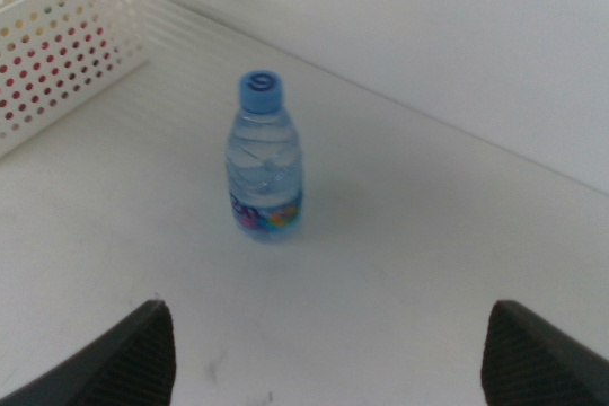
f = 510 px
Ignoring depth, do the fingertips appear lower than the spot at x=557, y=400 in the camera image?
No.
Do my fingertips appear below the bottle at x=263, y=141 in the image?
Yes.
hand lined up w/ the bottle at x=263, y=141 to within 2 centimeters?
no
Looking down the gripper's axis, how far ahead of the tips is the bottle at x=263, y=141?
Roughly 26.8 centimeters ahead of the tips.
